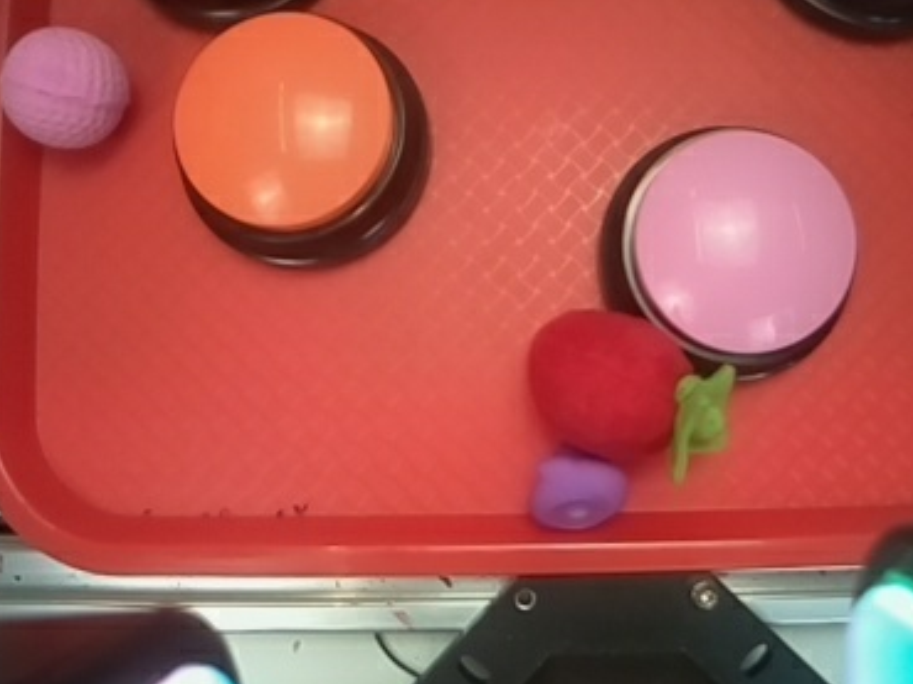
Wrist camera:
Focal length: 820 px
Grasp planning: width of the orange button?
6.9 centimeters
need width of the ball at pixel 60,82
3.9 centimeters
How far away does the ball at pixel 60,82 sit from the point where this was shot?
24.9 centimeters
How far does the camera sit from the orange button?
25.1 centimeters
